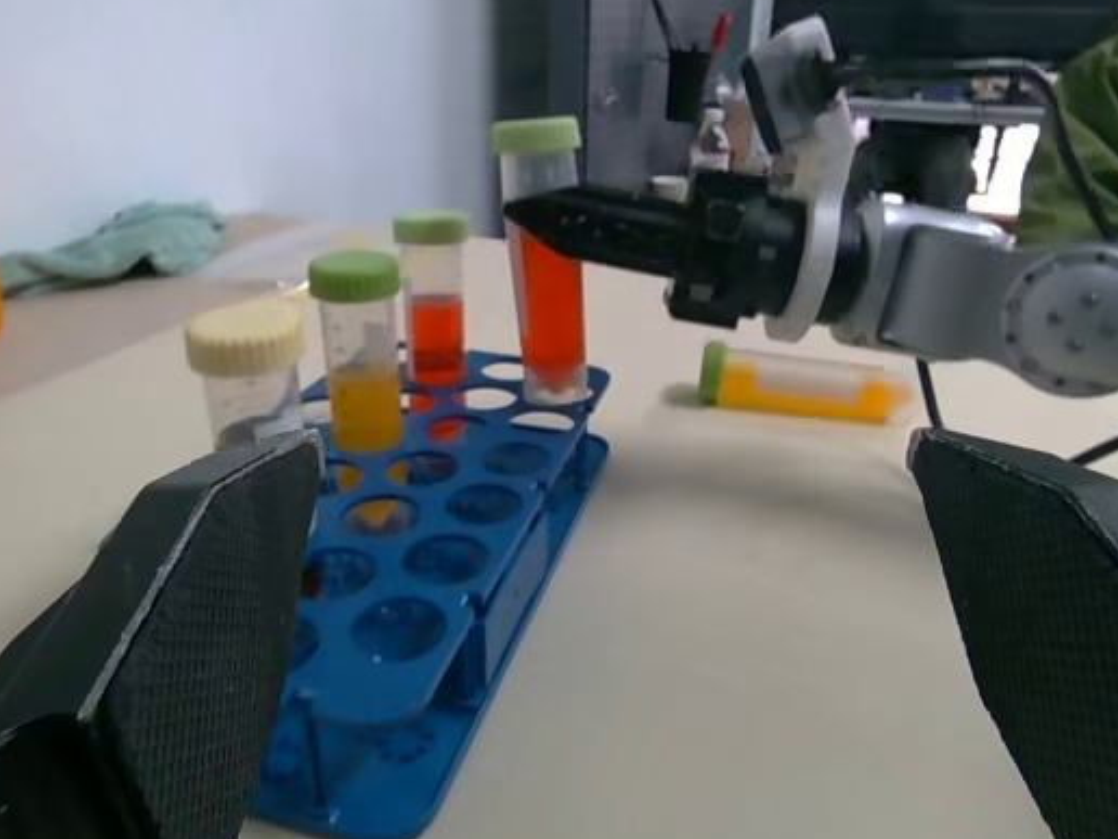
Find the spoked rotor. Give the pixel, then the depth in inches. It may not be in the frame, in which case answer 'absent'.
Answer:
absent
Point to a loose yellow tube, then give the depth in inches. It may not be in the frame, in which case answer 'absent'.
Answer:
(798, 382), 18.5 inches
